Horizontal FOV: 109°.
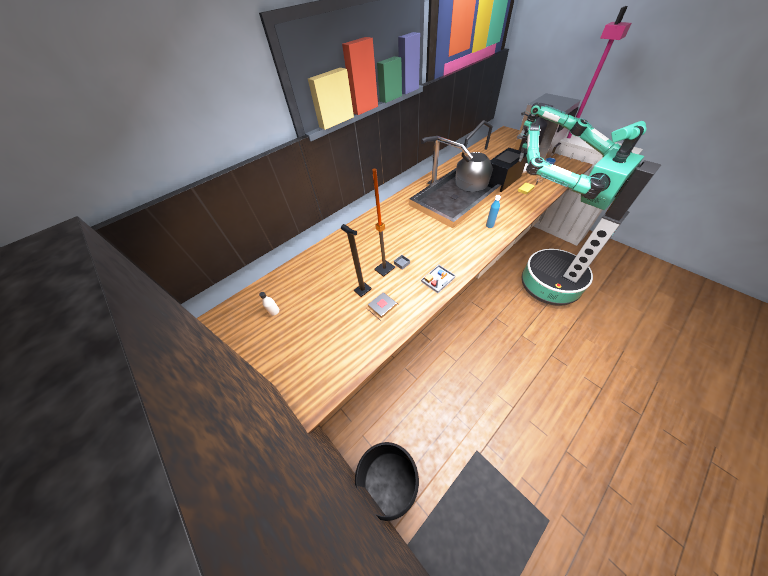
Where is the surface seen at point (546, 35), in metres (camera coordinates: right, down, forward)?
(1.562, -2.427, 2.618)

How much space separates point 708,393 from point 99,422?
348.5 cm

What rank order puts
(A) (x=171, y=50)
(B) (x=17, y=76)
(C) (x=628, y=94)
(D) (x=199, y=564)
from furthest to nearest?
(C) (x=628, y=94) > (A) (x=171, y=50) > (B) (x=17, y=76) > (D) (x=199, y=564)

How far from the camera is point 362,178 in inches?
93.71

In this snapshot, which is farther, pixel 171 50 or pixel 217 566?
pixel 171 50

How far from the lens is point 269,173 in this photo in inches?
70.78

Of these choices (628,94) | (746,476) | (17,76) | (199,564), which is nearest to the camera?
(199,564)

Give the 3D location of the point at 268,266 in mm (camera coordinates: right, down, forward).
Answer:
(-967, -180, 2280)

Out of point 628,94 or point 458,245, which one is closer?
point 458,245

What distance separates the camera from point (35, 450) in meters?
0.312

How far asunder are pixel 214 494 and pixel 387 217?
221.7 cm

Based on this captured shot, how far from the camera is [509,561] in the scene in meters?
1.652

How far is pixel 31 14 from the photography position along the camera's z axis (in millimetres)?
975

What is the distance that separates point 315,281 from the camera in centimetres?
196.9

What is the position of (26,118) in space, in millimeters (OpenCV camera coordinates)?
(-1423, -675, 1084)

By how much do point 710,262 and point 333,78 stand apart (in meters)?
3.854

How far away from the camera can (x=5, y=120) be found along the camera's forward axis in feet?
3.459

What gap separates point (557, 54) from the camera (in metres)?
2.640

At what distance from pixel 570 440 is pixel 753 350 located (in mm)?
1892

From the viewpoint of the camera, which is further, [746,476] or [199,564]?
[746,476]

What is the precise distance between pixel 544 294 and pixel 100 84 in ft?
10.726

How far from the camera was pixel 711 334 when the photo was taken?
2.436 meters

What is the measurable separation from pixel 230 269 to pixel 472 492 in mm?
2310
